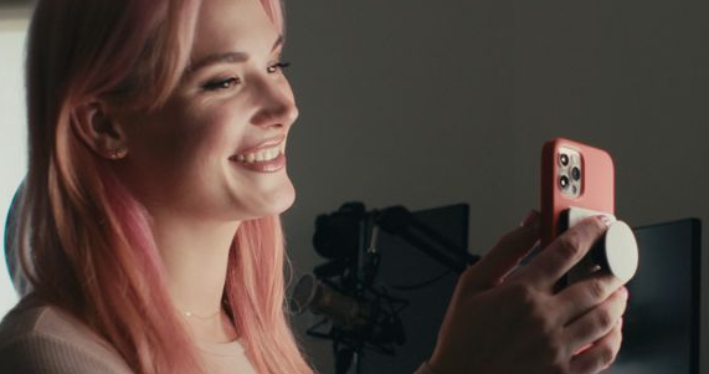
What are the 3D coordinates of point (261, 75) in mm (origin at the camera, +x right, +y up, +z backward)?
(-85, 103, -1033)

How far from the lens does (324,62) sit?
2.54 metres

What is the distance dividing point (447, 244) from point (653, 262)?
1.18ft

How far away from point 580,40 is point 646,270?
0.81 meters

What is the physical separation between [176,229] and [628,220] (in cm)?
131

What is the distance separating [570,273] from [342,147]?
1.78 meters

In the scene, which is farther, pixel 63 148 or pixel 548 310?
pixel 63 148

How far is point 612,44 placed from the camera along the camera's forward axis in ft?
7.22

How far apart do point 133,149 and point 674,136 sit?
4.58ft

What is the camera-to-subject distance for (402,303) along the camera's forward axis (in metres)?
1.98

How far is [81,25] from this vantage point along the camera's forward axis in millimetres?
979

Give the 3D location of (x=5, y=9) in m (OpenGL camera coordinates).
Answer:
(-0.90, 0.46, -2.99)

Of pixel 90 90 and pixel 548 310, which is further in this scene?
pixel 90 90

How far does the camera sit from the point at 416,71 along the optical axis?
2.47 m

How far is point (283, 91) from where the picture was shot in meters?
1.05

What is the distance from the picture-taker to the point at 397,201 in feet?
8.00

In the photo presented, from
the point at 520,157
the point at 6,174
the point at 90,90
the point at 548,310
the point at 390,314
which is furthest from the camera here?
the point at 6,174

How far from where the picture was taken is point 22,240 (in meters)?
1.02

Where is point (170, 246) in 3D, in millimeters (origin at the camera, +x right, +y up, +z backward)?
(-171, -57, -1042)

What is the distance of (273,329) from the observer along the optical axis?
48.0 inches

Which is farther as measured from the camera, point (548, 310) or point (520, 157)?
point (520, 157)

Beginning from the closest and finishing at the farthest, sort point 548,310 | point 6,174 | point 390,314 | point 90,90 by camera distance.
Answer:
point 548,310 < point 90,90 < point 390,314 < point 6,174

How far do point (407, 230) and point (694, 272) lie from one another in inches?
18.7
